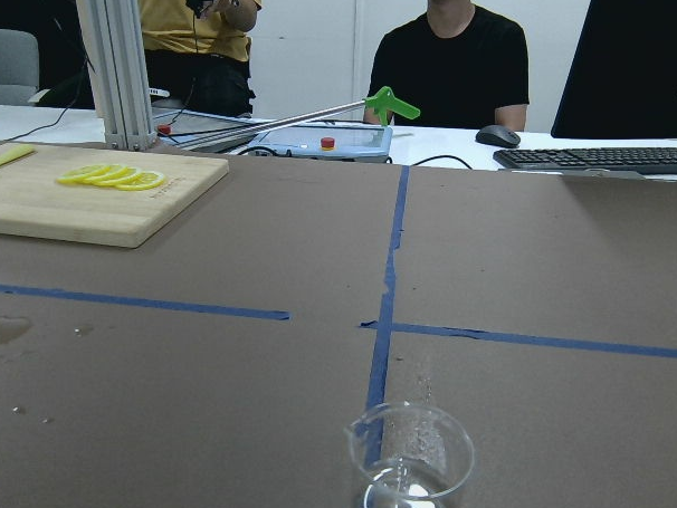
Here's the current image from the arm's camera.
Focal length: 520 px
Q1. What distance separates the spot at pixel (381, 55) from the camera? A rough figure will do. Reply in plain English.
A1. 1599 millimetres, roughly.

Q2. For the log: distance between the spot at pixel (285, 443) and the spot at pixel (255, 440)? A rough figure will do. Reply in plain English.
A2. Straight line: 17 millimetres.

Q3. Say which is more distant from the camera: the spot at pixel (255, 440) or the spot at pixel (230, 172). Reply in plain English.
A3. Looks like the spot at pixel (230, 172).

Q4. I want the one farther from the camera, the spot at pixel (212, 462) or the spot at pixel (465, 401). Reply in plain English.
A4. Farther: the spot at pixel (465, 401)

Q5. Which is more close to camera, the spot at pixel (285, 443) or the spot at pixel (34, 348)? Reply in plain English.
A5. The closer one is the spot at pixel (285, 443).

